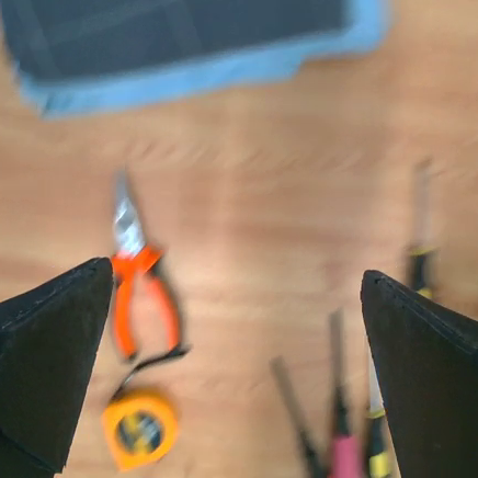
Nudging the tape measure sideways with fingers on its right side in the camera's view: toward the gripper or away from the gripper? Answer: away from the gripper
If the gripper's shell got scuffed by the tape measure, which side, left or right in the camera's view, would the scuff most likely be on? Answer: left
